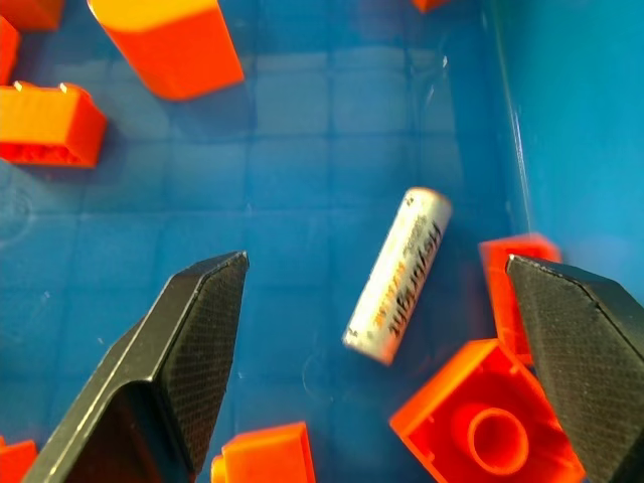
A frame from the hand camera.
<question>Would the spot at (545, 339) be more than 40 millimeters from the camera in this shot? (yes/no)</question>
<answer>yes</answer>
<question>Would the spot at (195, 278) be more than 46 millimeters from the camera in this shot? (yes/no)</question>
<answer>yes</answer>
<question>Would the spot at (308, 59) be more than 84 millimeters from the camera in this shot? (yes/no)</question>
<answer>yes</answer>
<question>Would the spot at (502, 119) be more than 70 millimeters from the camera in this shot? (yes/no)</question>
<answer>yes</answer>
